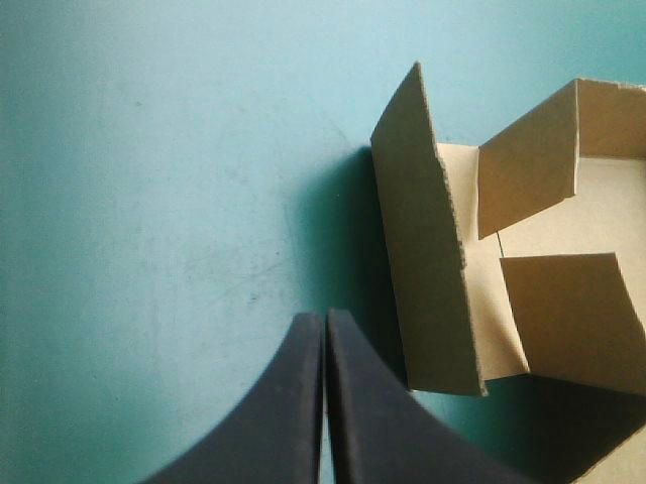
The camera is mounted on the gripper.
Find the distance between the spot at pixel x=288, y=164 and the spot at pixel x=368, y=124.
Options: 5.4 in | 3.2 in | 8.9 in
3.2 in
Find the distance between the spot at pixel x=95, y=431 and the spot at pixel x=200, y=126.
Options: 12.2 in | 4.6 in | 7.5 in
7.5 in
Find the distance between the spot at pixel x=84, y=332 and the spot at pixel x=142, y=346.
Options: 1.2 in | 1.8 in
1.2 in
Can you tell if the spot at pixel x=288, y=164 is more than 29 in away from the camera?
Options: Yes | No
No
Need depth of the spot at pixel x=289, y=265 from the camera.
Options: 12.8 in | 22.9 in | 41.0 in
12.8 in
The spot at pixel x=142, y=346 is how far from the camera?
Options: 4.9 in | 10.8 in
10.8 in
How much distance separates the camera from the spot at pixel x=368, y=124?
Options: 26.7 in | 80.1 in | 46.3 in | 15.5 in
15.5 in
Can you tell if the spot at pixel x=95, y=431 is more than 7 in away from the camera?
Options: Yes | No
Yes
